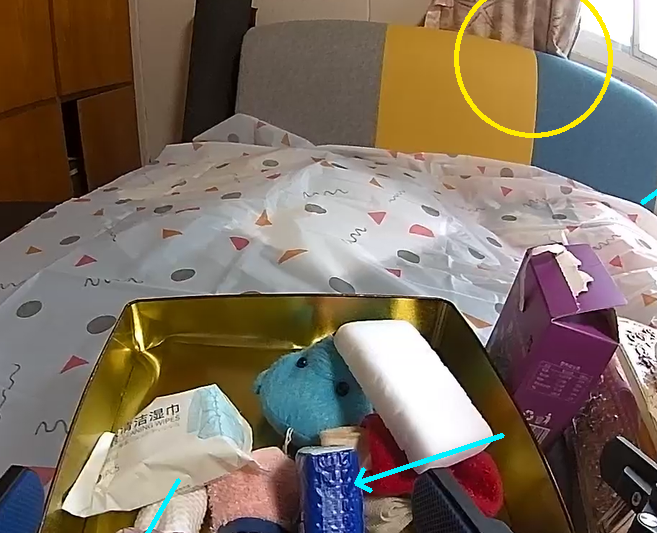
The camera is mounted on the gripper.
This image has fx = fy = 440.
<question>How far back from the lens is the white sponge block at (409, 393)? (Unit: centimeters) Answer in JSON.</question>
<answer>{"value_cm": 22.5}</answer>
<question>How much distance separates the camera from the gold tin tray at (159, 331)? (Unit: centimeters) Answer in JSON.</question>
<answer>{"value_cm": 35.7}</answer>
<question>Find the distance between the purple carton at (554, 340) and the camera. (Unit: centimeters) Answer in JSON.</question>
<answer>{"value_cm": 25.6}</answer>
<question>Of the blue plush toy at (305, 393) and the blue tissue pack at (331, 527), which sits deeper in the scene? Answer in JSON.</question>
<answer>{"value": "blue plush toy"}</answer>
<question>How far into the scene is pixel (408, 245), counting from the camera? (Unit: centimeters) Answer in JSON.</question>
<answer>{"value_cm": 59.1}</answer>
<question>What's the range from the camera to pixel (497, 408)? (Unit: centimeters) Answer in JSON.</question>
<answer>{"value_cm": 28.8}</answer>
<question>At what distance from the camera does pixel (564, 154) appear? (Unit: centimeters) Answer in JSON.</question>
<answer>{"value_cm": 94.3}</answer>
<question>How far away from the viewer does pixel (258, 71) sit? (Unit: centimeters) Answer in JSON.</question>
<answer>{"value_cm": 109.2}</answer>
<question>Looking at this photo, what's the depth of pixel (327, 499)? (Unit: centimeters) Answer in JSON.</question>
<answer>{"value_cm": 17.5}</answer>
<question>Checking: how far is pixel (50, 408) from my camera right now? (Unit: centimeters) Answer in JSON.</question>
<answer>{"value_cm": 28.0}</answer>
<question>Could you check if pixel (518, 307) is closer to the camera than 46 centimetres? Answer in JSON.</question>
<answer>{"value": true}</answer>
